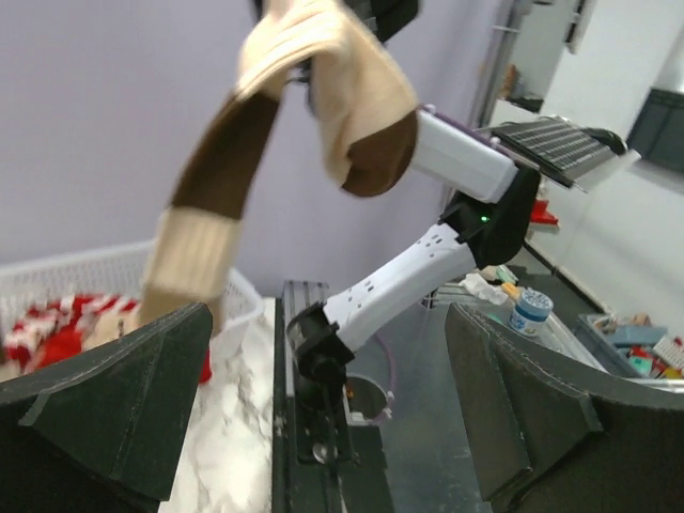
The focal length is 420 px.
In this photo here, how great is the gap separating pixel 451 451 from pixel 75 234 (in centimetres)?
72.1

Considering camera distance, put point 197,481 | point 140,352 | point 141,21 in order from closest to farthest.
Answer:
point 140,352 < point 197,481 < point 141,21

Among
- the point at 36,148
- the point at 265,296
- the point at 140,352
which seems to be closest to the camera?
the point at 140,352

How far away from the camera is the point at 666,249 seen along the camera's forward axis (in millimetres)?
2270

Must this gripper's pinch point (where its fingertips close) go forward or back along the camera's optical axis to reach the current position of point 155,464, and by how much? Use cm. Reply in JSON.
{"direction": "back", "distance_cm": 4.1}

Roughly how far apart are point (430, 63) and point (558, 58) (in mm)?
3028

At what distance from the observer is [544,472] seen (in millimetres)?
78

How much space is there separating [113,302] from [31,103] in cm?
32.8

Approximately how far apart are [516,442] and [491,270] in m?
0.96

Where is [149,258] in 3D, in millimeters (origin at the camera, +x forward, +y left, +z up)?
(709, 334, 6)

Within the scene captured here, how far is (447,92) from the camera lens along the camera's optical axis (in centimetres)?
69.6

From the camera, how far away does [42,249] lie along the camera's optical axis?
74.8cm

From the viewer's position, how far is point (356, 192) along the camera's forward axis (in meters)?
0.23

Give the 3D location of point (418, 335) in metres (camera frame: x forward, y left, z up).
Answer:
(0.784, -0.136, -0.137)

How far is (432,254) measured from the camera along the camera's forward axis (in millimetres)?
502

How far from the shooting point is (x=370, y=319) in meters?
0.52

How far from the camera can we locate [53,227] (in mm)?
729

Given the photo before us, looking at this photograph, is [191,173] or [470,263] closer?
[191,173]

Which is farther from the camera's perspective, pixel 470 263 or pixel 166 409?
pixel 470 263

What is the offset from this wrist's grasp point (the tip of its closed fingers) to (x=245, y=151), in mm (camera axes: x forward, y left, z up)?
(49, 41, 71)

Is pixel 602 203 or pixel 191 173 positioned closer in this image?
pixel 191 173

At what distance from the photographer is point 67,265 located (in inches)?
24.88

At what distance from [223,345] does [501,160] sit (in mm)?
440

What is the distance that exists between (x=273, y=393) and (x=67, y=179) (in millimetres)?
494

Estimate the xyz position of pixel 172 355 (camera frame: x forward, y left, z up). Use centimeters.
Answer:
(11.8, 4.9, -2.6)

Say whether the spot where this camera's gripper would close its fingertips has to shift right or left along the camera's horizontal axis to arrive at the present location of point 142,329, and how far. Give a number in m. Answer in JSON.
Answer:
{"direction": "left", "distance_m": 0.049}

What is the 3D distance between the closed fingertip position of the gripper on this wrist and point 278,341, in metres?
0.58
